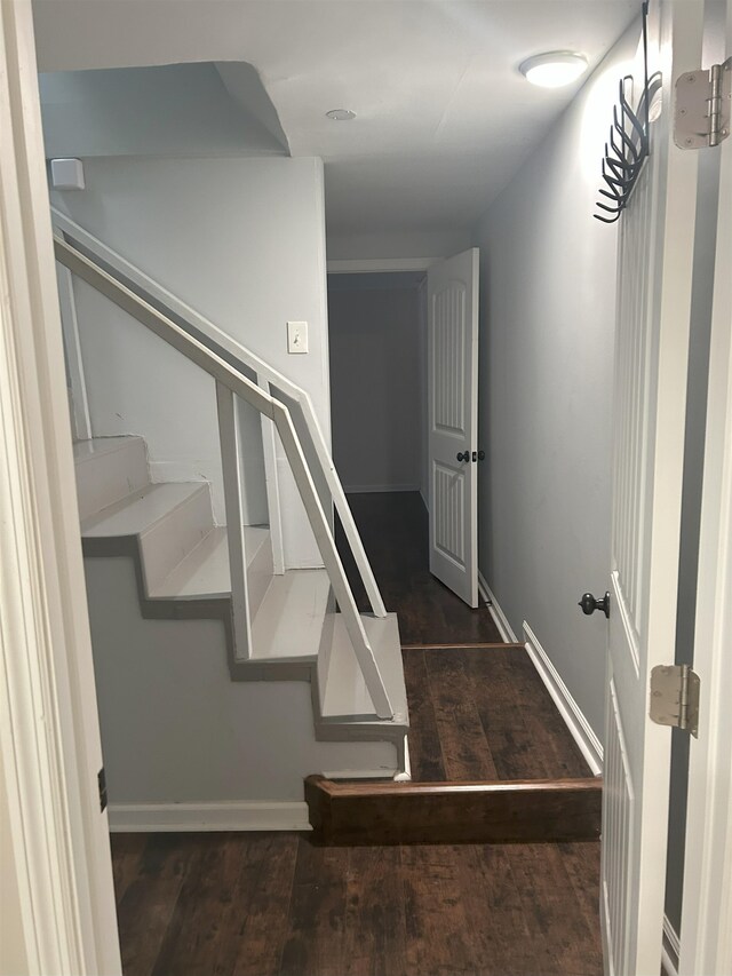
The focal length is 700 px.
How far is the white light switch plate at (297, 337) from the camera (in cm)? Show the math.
Edge pixels: (297, 321), (298, 354)
True span ≈ 14.0 cm
Span in pixels = √((298 - 297)² + (354 - 321)²) = 33 px
Depth = focal length · true span / span in pixels = 700 · 14.0 / 33 = 297.0 cm
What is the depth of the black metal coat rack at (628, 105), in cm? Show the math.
Edge pixels: (647, 1), (607, 224)
True span ≈ 38.9 cm
Span in pixels = √((647 - 607)² + (224 - 1)²) = 227 px
Depth = focal length · true span / span in pixels = 700 · 38.9 / 227 = 120.0 cm
